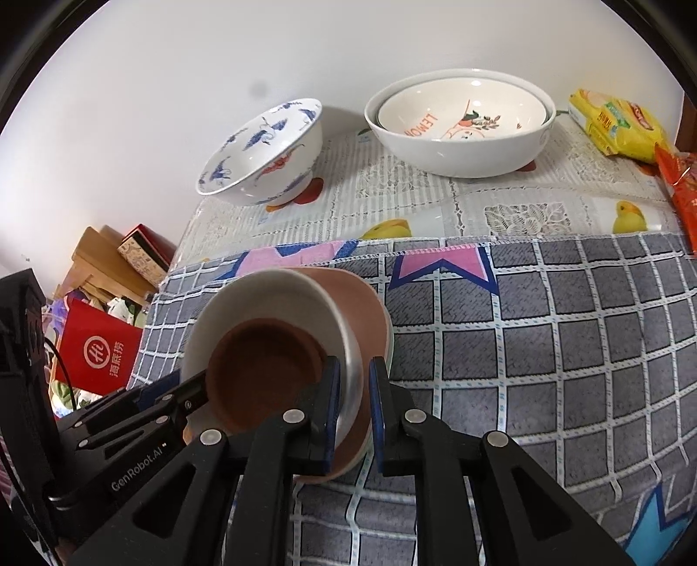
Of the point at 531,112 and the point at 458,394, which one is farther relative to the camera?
the point at 531,112

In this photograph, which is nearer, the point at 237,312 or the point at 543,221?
the point at 237,312

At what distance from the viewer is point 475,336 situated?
164 millimetres

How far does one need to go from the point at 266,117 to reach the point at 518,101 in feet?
1.079

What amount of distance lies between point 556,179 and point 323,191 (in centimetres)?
25.7

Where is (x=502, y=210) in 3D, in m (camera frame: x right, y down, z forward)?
(0.124, -0.072, 0.192)

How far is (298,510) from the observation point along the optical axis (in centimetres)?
13.9

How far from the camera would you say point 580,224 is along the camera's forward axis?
160 mm

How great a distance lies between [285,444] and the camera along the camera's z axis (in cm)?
6.5

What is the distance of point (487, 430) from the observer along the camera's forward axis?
0.442 feet

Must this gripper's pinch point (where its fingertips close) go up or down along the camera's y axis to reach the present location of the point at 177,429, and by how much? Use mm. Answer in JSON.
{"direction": "down", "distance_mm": 25}

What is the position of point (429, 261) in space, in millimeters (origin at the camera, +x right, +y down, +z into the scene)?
(57, -27, 197)

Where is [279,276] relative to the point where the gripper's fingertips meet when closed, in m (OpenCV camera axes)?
(-0.039, -0.047, 0.001)

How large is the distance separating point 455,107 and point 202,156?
16.41 inches

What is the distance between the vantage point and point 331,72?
0.262 meters

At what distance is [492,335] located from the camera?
16.0 cm

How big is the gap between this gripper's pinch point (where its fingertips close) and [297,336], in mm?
33

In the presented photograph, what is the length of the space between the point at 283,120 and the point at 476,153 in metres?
0.274

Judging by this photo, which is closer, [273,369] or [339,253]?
[273,369]

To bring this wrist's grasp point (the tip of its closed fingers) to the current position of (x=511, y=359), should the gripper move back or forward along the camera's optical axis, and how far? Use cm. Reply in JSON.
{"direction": "forward", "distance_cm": 1.9}

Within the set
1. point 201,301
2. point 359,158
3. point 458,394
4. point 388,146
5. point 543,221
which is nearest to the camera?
point 458,394

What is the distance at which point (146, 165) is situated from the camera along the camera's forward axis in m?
0.376

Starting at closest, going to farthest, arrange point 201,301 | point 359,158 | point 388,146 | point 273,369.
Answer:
point 273,369
point 388,146
point 201,301
point 359,158

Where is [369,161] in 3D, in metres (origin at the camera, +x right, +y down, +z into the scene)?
(0.018, -0.162, 0.292)

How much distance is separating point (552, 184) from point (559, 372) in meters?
0.174

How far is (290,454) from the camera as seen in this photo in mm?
63

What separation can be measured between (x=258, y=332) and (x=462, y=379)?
124 millimetres
